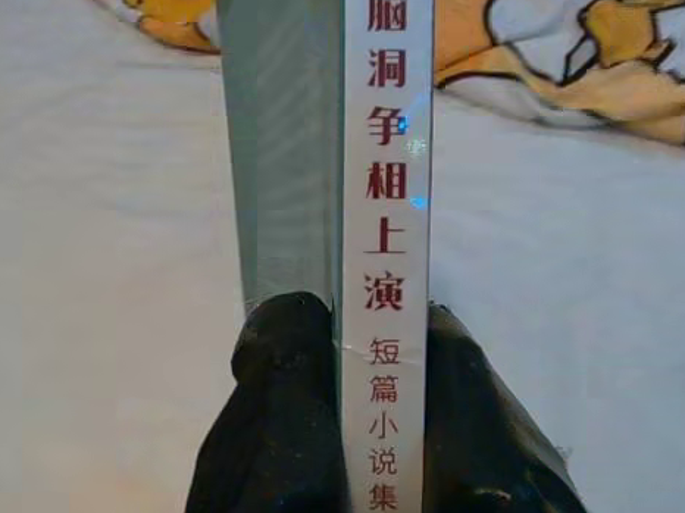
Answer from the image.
The camera sees the surface at [143, 228] at a depth of 38.4cm.
From the viewpoint of this photo, the surface at [546, 152] is 41.3cm away.
Of the surface at [535, 260] and the surface at [379, 162], the more remote from the camera is the surface at [535, 260].
The surface at [56, 155] lies at roughly 45.4cm from the camera.
The surface at [160, 59] appears at a camera distance of 55.5cm.
